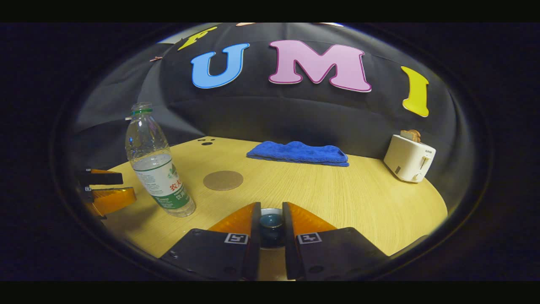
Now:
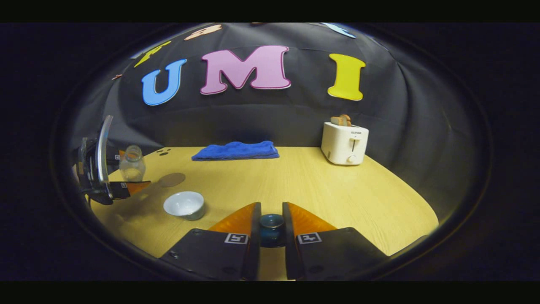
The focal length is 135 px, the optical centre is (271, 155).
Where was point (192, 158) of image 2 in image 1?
[247, 155]
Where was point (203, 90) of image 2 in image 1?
[273, 78]
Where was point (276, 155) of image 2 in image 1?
[346, 164]
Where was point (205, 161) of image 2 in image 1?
[264, 160]
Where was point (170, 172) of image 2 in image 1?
[218, 167]
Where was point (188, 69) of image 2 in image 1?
[253, 54]
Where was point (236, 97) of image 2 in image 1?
[309, 92]
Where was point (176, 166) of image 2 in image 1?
[226, 162]
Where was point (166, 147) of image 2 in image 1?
[209, 136]
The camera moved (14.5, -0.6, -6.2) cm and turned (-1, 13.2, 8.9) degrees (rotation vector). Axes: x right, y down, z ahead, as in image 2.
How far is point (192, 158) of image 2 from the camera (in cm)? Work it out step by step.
Same point in image 1: (247, 155)
Lens distortion: too large to triangulate
Depth by eye ≈ 50.1 cm
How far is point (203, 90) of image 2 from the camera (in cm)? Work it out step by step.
Same point in image 1: (273, 78)
Lens distortion: too large to triangulate
Depth by eye ≈ 46.7 cm
